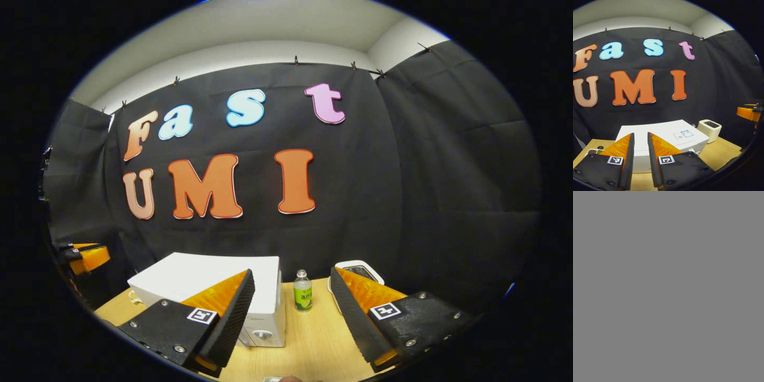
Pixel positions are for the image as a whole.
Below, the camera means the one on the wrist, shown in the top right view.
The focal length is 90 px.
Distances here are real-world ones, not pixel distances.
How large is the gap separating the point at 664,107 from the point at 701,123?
36.5cm

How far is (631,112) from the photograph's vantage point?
2.093ft

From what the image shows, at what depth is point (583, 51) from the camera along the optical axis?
38.9cm

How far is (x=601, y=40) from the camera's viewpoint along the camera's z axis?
457 mm

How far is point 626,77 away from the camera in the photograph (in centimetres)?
59.1

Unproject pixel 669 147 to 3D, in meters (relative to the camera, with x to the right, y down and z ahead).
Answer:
(0.008, 0.078, 0.097)

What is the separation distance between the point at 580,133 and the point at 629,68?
1007 millimetres

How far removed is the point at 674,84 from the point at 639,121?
477 mm

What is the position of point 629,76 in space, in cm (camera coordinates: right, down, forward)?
(-29.7, -17.8, 60.5)

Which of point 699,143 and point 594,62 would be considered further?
point 594,62

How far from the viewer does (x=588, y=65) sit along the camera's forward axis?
1.448 ft

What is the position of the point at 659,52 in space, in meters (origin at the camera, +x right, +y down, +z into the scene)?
(-0.055, -0.452, 0.702)

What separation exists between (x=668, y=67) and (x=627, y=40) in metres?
0.488

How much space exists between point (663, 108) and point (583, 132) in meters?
0.966

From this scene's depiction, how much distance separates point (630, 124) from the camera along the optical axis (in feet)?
2.135

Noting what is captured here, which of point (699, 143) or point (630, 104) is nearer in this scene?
point (699, 143)

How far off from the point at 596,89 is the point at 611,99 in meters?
0.163

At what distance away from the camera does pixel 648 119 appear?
69.9 cm

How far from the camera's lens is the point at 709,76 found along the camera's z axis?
0.941m

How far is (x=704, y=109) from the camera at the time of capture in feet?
3.091

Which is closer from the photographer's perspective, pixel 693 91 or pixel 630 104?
pixel 630 104
